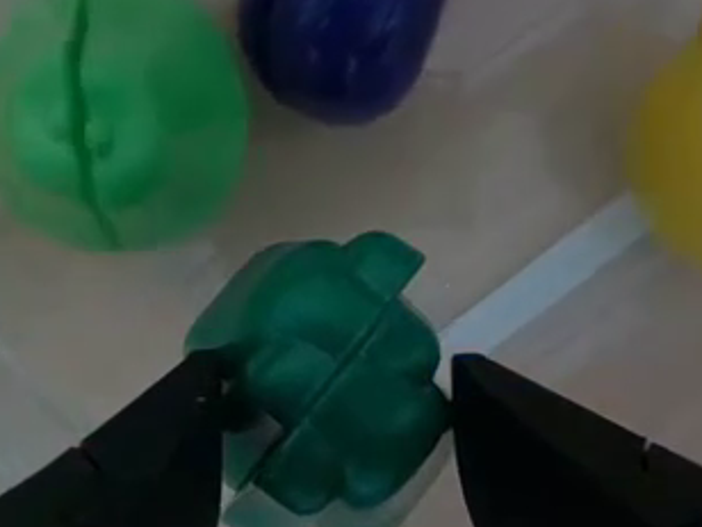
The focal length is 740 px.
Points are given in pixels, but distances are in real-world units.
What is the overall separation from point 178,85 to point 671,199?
9.6 centimetres

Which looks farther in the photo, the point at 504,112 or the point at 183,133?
the point at 504,112

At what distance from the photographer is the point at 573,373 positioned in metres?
0.189

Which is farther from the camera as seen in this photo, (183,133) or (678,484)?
(183,133)

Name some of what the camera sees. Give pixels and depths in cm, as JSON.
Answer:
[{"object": "dark green toy vegetable", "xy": [324, 386], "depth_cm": 9.6}]

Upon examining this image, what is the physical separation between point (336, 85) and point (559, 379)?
0.101 metres

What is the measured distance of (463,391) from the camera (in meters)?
0.101

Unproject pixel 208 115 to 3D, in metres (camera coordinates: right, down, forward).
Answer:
(-0.022, -0.023, 0.112)

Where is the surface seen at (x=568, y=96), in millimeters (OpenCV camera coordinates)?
(47, -36, 168)

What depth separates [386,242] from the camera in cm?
11.1

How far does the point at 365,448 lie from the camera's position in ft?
0.316

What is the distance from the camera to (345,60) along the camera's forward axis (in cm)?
12.6

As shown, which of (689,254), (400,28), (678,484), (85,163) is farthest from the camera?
(689,254)

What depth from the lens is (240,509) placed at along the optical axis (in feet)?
0.331

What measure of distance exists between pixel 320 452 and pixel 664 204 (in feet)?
0.299

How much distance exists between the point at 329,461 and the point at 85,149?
53 mm

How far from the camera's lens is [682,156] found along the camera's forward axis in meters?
0.142

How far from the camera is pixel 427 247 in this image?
6.81 inches
